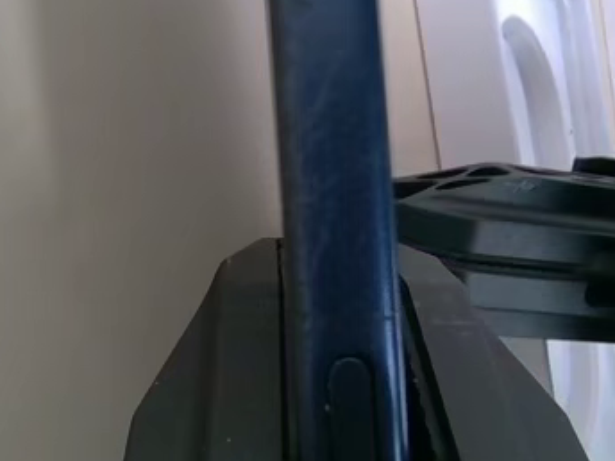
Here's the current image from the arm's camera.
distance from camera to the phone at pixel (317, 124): 6 centimeters
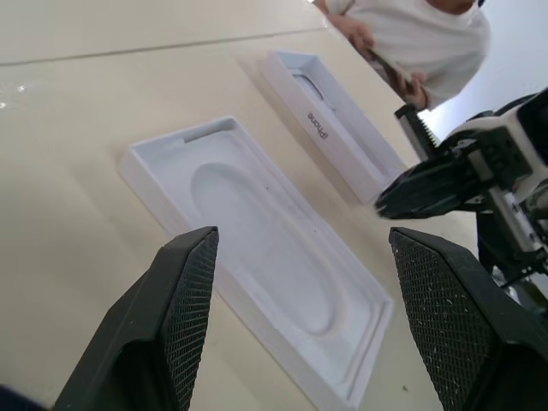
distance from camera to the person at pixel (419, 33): 91 centimeters
